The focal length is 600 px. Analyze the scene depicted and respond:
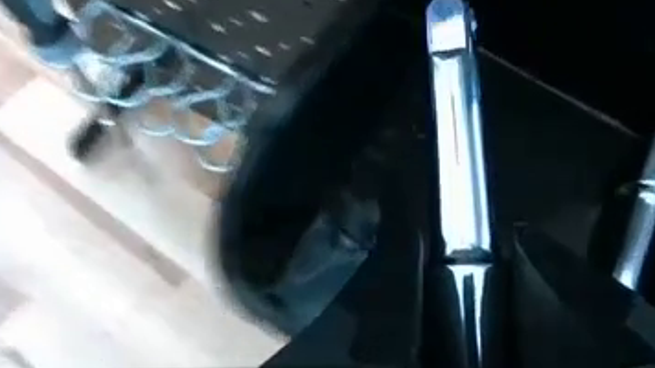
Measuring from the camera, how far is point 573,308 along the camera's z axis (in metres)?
0.070

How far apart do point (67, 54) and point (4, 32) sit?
0.657 ft

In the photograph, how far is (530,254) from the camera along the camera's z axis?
0.086 meters

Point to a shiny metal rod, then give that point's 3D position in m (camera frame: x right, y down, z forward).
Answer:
(449, 131), at (0.021, -0.009, 0.101)

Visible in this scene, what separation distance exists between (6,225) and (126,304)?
9.2 cm

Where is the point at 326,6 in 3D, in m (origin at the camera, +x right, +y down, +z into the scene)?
(0.000, -0.067, 0.224)

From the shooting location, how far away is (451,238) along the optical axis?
3.62 inches

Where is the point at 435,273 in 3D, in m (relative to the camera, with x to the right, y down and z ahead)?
(0.017, 0.014, 0.091)

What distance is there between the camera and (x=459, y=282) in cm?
8.9

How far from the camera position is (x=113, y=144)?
417mm

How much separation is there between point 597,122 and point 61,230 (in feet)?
1.107

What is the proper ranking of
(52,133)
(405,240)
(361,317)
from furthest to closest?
(52,133) → (405,240) → (361,317)

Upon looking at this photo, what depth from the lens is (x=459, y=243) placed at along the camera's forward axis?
0.091m

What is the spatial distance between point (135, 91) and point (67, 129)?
0.341ft

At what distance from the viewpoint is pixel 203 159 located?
412mm

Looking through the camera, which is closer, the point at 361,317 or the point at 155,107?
the point at 361,317

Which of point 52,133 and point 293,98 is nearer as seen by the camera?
point 293,98

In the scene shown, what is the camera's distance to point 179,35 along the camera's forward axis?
30.3cm
